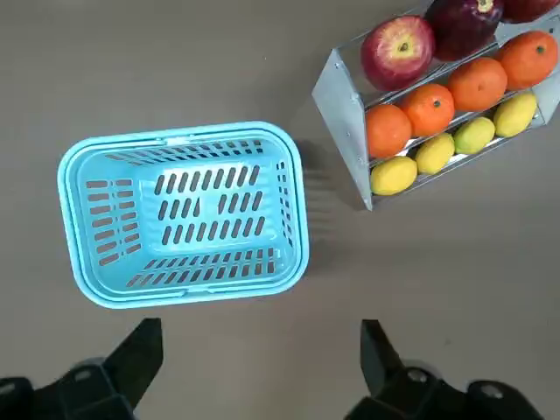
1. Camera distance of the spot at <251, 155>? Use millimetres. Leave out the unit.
607
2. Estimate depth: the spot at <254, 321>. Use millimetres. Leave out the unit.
653
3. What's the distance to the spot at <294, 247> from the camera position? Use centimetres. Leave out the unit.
48.4
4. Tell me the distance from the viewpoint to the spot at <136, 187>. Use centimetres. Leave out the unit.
61.1
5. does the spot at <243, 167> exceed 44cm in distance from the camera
Yep
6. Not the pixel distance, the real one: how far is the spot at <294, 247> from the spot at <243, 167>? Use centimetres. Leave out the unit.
21.0
